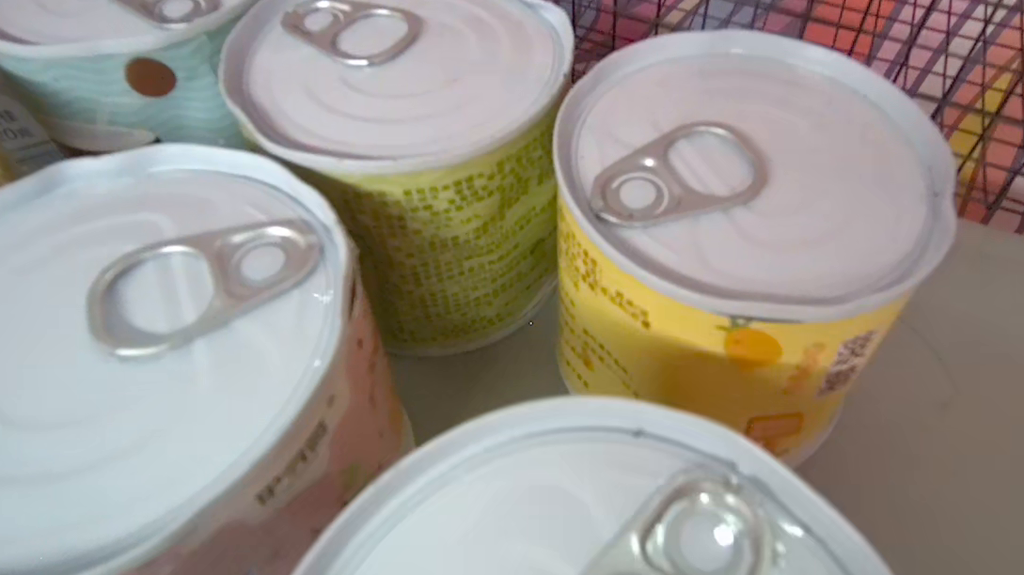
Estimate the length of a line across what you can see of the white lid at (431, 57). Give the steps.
Physical size: about 7.4 cm
Edges: (223, 80), (572, 42)
Size in pixels = sqrt((572 - 223)^2 + (80 - 42)^2) = 351 px
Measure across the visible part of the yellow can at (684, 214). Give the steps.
Physical size: about 6.3 cm
Edges: (558, 173), (913, 289)
Size in pixels = sqrt((913 - 558)^2 + (289 - 173)^2) = 373 px
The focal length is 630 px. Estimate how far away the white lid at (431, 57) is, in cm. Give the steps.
Distance = focal length * physical size / size in pixels = 630 * 7.4 / 351 = 13.3 cm
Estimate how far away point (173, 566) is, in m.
0.080
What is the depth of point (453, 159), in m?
0.119
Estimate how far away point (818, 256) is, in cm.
10.7
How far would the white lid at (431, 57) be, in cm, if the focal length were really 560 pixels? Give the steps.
Distance = focal length * physical size / size in pixels = 560 * 7.4 / 351 = 11.8 cm
